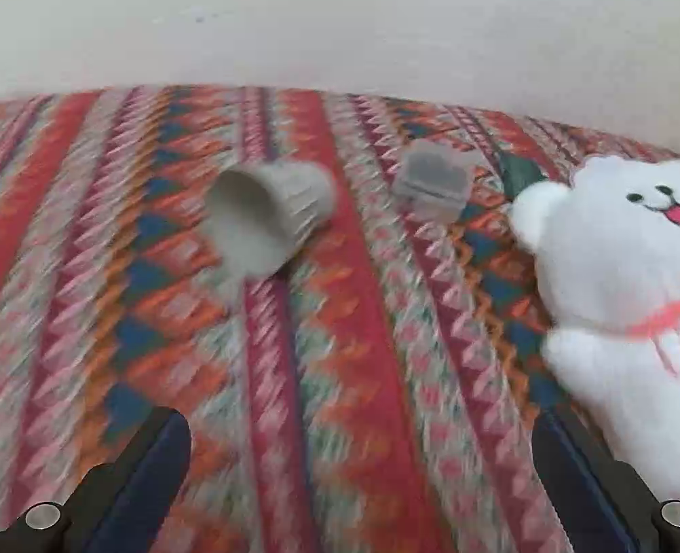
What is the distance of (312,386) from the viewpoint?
0.203 metres

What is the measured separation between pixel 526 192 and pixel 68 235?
11.51 inches

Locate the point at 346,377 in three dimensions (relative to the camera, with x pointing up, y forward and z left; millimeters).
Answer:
(-49, 210, -3)

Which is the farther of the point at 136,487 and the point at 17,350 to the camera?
the point at 17,350

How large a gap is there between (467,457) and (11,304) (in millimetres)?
256

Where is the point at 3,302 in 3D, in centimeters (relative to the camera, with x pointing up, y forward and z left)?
(-1.7, 20.0, 19.4)

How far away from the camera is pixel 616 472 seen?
72 mm

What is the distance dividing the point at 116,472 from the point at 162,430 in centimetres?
2.1

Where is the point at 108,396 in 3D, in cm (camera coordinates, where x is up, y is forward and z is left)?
(-5.6, 17.9, 10.7)

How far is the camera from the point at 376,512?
0.166 meters

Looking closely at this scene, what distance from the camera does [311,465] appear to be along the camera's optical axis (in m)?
0.177

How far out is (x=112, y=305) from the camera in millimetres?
214

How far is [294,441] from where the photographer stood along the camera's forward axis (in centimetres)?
18.4

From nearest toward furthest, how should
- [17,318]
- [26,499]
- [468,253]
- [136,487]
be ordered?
[136,487] < [26,499] < [17,318] < [468,253]

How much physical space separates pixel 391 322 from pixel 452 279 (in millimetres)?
56

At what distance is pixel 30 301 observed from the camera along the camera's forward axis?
0.674 feet

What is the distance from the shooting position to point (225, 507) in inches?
6.20

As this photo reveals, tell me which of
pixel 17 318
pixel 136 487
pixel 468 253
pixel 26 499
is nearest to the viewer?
pixel 136 487

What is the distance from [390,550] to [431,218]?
21.8 cm

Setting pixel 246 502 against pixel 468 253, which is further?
pixel 468 253

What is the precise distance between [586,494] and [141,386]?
18.2cm

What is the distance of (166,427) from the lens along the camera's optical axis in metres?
0.102
